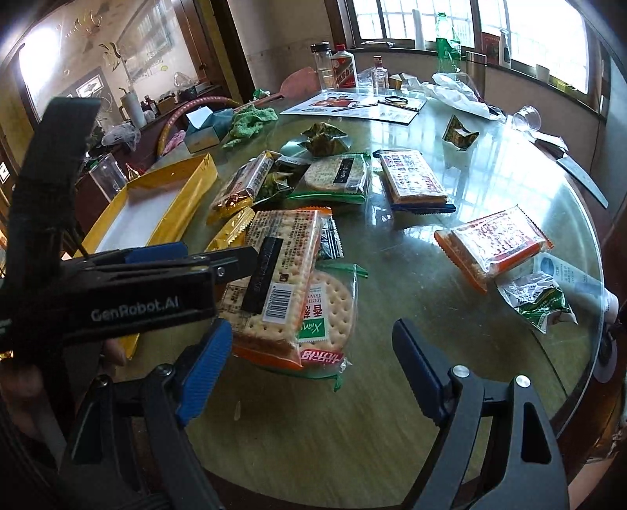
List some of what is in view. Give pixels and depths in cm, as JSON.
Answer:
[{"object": "yellow-edged cracker pack", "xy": [243, 184], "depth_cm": 25.0}, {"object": "blue-edged pack", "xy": [412, 181], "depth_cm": 23.1}, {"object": "green-edged pack", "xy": [337, 177], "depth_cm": 26.1}, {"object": "round biscuit pack", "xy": [333, 310], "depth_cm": 16.1}, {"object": "tissue box", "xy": [204, 132], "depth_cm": 43.8}, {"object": "orange pack", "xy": [494, 243], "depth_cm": 16.3}]

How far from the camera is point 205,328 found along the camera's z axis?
0.22 metres

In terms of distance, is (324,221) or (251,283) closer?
(251,283)

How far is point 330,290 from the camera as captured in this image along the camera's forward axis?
0.17 meters

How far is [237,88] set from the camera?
4.817 feet

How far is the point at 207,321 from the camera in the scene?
229 millimetres

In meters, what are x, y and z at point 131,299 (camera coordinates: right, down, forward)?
(-0.064, 0.015, 0.067)

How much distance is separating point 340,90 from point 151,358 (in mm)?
791

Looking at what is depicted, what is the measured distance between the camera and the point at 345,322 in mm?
154

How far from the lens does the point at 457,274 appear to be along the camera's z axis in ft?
0.67

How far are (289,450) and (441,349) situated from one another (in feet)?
0.48

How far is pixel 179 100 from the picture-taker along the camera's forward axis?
1.15 metres

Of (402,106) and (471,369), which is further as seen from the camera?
(402,106)

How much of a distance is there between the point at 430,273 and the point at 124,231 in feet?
1.49

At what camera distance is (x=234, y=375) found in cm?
18.8

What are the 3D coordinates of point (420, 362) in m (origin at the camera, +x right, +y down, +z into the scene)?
(0.041, 0.039, 0.079)

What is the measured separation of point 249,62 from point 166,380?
85.22 inches

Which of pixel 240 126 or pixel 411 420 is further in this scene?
pixel 240 126
